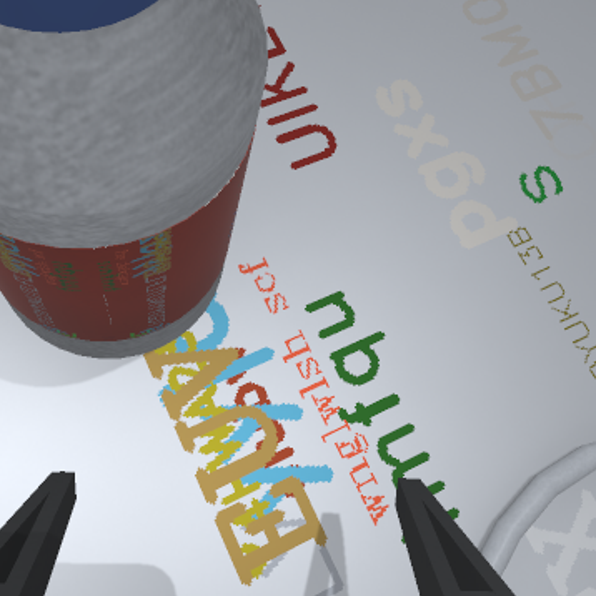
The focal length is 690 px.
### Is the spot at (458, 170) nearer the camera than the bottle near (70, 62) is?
no

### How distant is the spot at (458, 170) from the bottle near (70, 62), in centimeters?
13.0 cm

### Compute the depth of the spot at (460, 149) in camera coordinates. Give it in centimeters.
18.5 cm from the camera.

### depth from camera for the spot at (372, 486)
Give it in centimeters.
Somewhere near 15.2 cm.

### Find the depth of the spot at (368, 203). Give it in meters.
Depth: 0.174 m.

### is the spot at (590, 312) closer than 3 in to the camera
no

